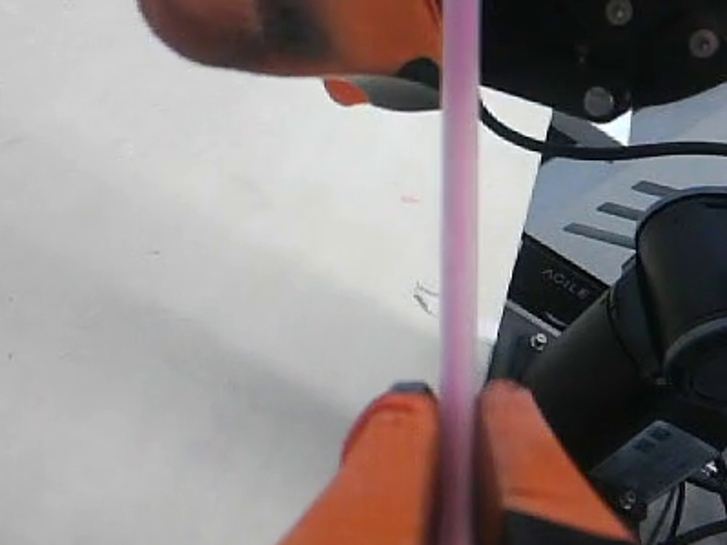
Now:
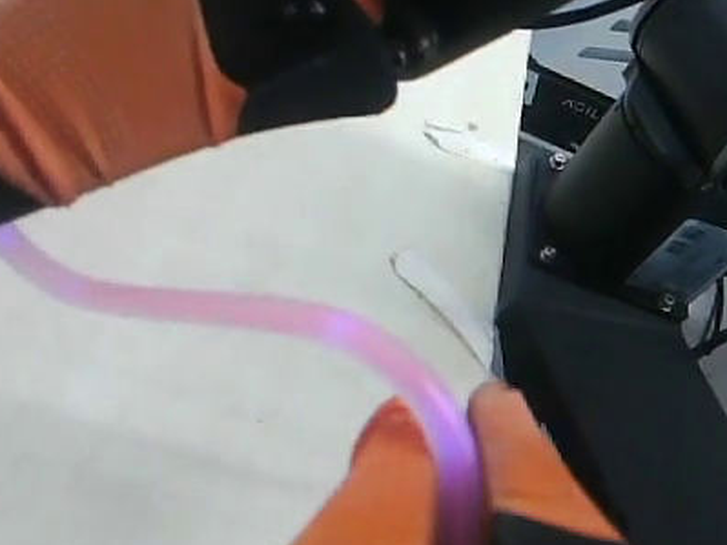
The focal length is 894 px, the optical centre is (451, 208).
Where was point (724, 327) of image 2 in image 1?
[679, 532]
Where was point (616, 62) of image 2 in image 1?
[600, 242]
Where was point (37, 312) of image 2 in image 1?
[17, 423]
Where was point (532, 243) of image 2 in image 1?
hidden
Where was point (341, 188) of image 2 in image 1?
[329, 338]
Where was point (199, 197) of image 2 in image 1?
[192, 329]
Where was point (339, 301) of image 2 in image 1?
[310, 452]
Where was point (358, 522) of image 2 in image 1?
on the gripper
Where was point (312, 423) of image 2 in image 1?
out of view
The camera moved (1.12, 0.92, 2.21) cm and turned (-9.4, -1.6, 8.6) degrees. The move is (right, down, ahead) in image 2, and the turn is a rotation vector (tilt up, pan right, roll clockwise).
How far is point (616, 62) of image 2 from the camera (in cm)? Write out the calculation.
Match in image 1: (600, 242)
Lens distortion: small
With the camera's turn undone = (600, 242) rotated by (9.4, 1.6, -8.6) degrees = (620, 70)
Shift in y = 70 - 62 = 8 px, too small to triangulate
Depth ≈ 195.3 cm
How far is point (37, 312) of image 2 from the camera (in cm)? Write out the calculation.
Match in image 1: (17, 423)
Lens distortion: small
With the camera's turn undone = (17, 423) rotated by (9.4, 1.6, -8.6) degrees = (85, 329)
Shift in x = 85 - 37 = 48 px
Pixels from centre = 85 - 451 = -366 px
Depth = (focal length · move right - pixels from centre · move ahead) / shift = (894 · 1.12 - (-366) · 2.21) / 48 = (1001.28 - (-808.86)) / 48 = 1810.14 / 48 = 37.7 cm
